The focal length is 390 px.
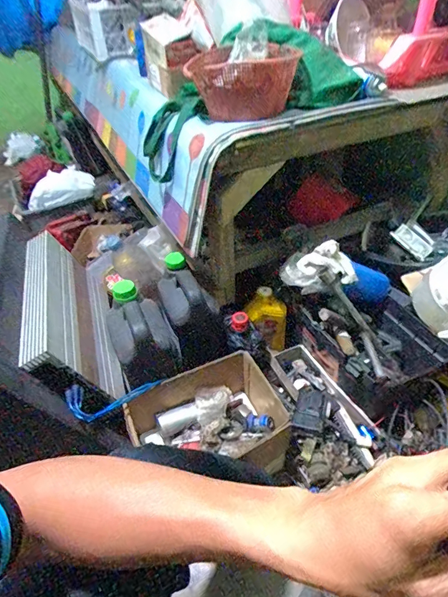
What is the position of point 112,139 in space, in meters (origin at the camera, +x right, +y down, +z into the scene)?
(-0.331, -0.472, 1.144)

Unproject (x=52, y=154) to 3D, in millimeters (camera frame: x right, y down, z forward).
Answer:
(-920, -771, 2069)

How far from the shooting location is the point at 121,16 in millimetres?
1079

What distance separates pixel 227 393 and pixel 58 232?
1003 mm

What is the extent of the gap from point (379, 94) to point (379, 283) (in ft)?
1.31

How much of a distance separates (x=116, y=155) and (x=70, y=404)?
0.78 metres

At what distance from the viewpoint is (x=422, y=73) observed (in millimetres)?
797

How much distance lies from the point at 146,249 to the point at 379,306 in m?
0.59

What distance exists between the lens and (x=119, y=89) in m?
1.09

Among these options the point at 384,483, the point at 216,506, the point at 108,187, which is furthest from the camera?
the point at 108,187

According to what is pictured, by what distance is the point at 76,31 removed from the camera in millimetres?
1275

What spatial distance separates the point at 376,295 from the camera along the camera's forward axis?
0.92 meters

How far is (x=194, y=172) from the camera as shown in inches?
28.77

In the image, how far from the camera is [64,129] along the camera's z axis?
5.680ft

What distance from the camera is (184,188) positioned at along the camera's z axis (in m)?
0.77

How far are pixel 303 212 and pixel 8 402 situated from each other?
72.6 centimetres

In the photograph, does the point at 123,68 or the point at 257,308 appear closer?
the point at 257,308

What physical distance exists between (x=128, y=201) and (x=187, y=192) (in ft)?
2.06

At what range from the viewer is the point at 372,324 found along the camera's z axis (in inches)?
36.56

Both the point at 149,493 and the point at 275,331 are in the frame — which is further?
the point at 275,331

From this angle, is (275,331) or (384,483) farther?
(275,331)

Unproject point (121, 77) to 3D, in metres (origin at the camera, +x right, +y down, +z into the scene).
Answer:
(-0.283, -0.609, 1.062)

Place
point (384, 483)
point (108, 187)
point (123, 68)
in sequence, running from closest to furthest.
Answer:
point (384, 483), point (123, 68), point (108, 187)
